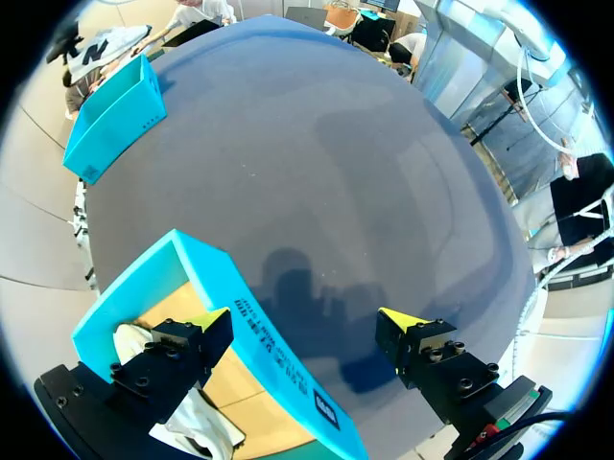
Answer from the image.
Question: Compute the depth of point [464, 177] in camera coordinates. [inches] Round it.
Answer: 14 in

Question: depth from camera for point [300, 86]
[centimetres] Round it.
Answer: 39 cm

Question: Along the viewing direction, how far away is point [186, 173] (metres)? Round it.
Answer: 0.32 m

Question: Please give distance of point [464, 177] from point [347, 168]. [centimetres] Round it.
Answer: 30 cm

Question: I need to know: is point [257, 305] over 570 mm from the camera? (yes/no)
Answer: no

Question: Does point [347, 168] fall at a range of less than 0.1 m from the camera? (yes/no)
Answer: no

